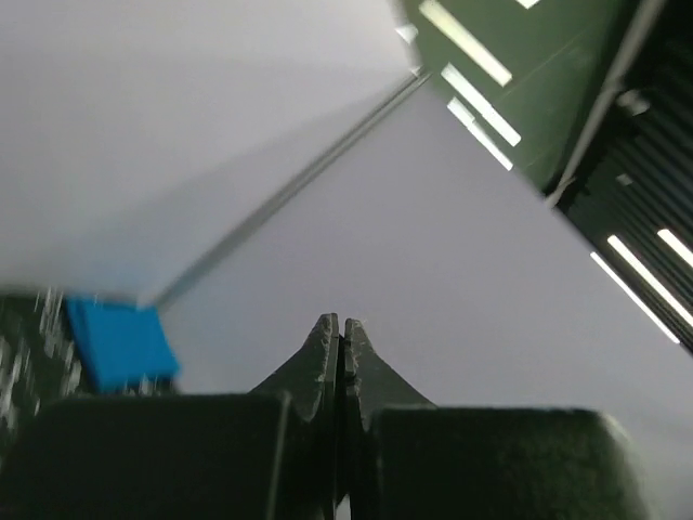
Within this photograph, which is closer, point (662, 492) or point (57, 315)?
point (662, 492)

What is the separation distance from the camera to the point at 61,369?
79.4 centimetres

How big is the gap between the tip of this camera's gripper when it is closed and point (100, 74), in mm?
657

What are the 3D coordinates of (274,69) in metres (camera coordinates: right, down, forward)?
(-0.139, -0.366, 0.792)

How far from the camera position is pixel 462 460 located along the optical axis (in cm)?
3.2

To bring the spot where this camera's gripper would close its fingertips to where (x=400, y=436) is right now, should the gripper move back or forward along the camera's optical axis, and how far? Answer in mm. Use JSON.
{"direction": "back", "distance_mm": 117}

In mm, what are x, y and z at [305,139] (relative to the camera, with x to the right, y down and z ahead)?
(-102, -300, 1013)

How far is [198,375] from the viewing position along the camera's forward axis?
1.100m

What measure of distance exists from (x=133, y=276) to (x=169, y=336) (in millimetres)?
198

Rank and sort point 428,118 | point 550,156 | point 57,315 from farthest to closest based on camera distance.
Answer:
point 550,156 → point 428,118 → point 57,315

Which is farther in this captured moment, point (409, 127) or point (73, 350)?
point (409, 127)

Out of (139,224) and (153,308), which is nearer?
(139,224)

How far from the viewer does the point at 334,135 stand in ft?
3.506

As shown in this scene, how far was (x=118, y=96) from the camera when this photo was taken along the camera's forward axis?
0.654 metres

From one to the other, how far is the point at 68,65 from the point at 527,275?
88.5 centimetres

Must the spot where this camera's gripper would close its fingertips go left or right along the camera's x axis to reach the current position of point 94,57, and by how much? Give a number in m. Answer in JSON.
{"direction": "left", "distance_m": 0.355}

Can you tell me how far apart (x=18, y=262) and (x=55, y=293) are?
0.127 meters

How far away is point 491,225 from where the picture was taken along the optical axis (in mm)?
940

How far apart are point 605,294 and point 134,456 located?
0.976 metres

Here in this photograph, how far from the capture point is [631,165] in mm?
2099

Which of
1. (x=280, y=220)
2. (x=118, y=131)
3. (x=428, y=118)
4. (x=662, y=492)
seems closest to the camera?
(x=118, y=131)

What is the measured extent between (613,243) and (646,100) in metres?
0.944

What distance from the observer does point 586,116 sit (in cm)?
214.8

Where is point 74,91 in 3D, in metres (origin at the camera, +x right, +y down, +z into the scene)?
(-0.399, -0.251, 0.608)

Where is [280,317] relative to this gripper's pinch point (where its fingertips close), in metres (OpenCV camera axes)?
(-0.166, 0.116, 0.908)

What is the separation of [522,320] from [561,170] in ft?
6.278

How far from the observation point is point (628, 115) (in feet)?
6.392
